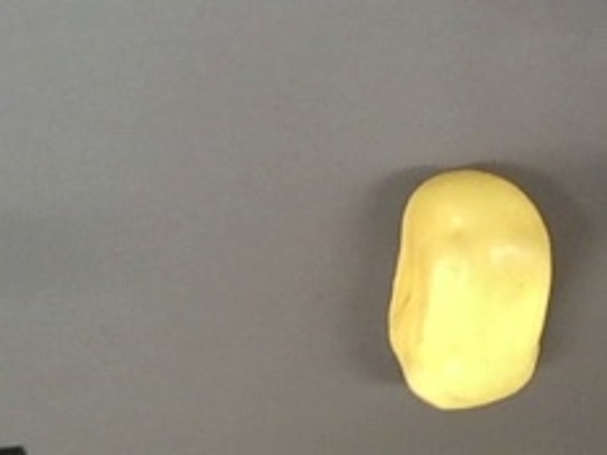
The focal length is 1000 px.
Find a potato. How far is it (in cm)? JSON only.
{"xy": [468, 288], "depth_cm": 35.3}
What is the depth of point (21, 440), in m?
0.43
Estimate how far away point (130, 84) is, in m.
0.39
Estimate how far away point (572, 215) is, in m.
0.40
